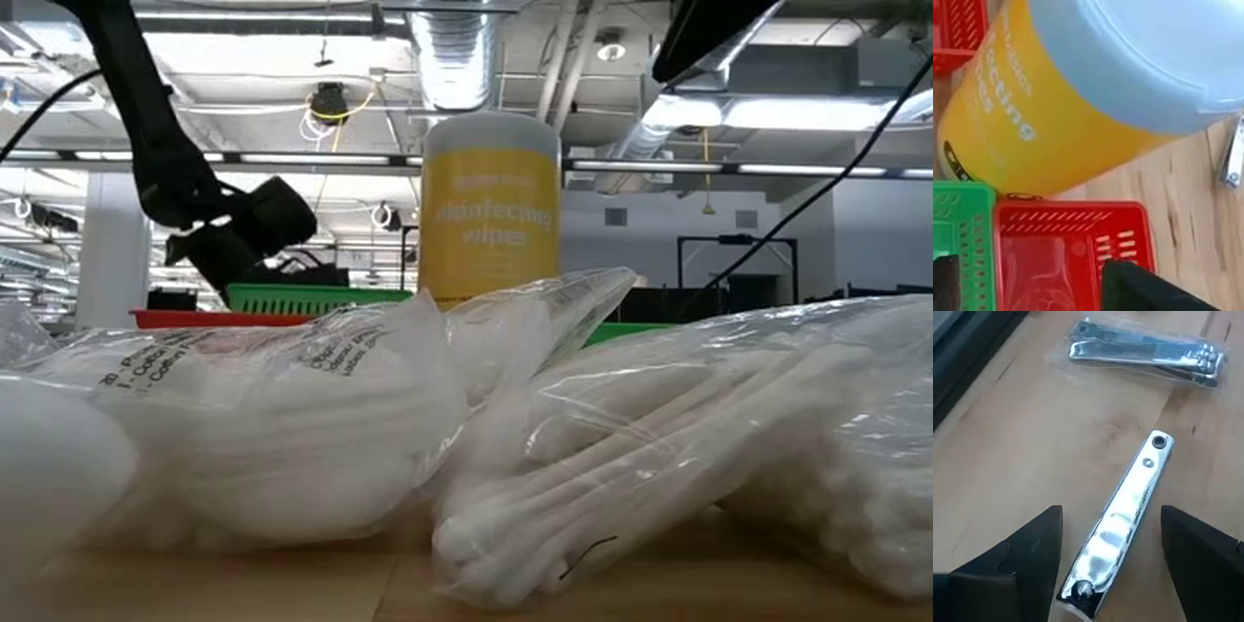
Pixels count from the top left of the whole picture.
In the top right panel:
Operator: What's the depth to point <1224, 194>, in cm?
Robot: The distance from the camera to point <1224, 194> is 46.2 centimetres.
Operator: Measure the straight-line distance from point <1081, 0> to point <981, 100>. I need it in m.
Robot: The estimated distance from point <981, 100> to point <1081, 0> is 0.095 metres.
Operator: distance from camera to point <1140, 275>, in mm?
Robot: Point <1140, 275> has a depth from the camera of 96 millimetres.
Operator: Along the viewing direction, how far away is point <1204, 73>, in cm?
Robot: Point <1204, 73> is at a depth of 17.5 centimetres.
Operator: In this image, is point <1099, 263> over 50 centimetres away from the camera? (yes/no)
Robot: no
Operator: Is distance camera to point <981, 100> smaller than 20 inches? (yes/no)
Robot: yes
